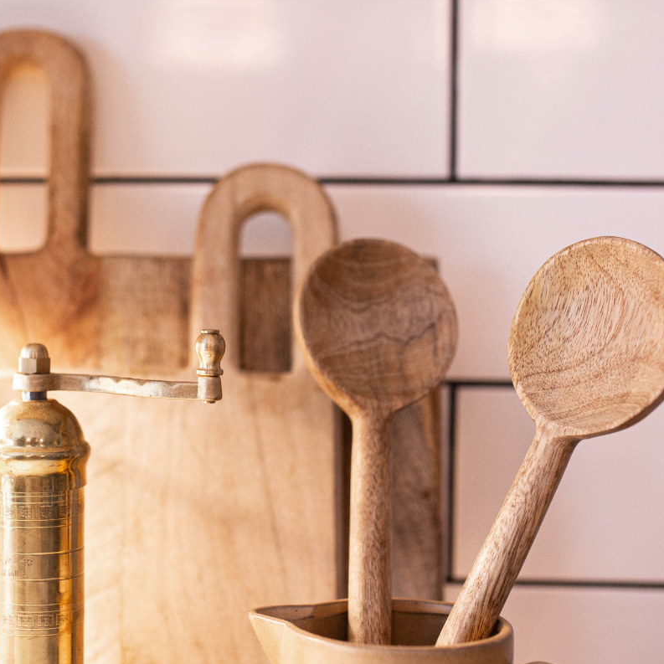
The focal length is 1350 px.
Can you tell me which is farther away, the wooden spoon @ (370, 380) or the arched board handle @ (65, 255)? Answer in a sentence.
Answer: Of the wooden spoon @ (370, 380) and the arched board handle @ (65, 255), the more distant from the viewpoint is the arched board handle.
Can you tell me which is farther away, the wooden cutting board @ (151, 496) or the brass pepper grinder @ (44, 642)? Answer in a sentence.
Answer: Of the wooden cutting board @ (151, 496) and the brass pepper grinder @ (44, 642), the more distant from the viewpoint is the wooden cutting board.
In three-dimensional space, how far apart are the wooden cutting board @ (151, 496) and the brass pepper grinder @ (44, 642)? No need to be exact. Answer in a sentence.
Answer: The direct distance between the wooden cutting board @ (151, 496) and the brass pepper grinder @ (44, 642) works out to 0.10m.
